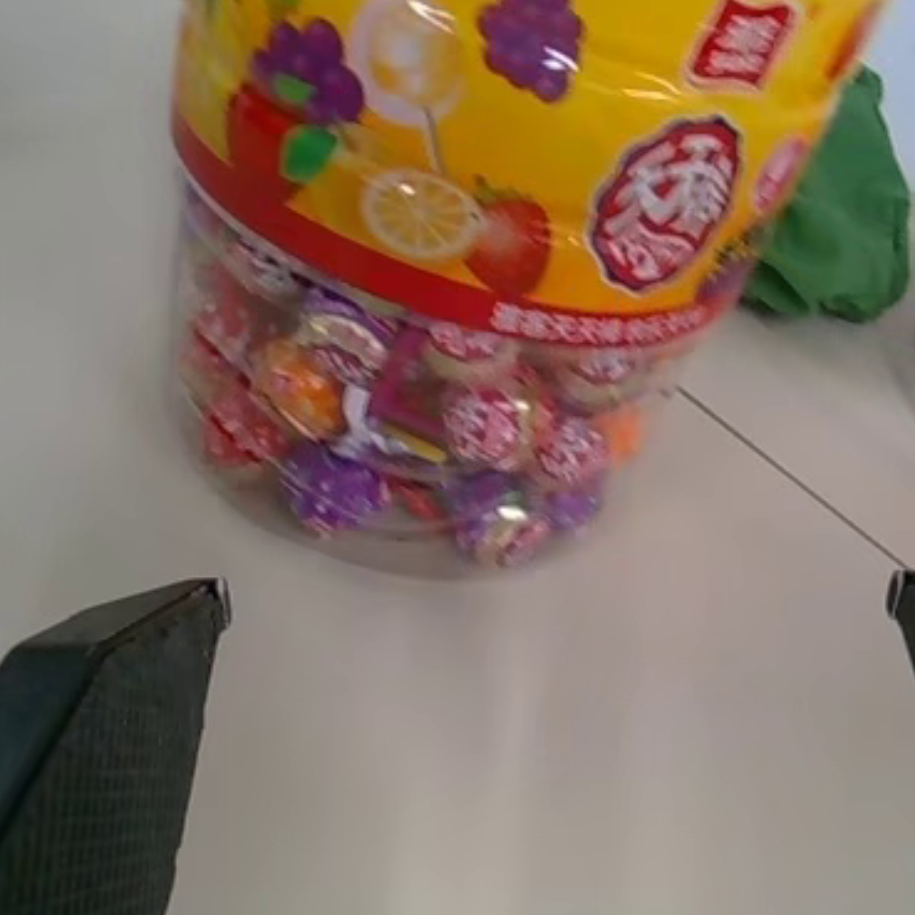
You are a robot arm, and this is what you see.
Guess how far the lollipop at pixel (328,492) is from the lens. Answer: 23.7 centimeters
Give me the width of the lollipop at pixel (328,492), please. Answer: 2.3 centimeters
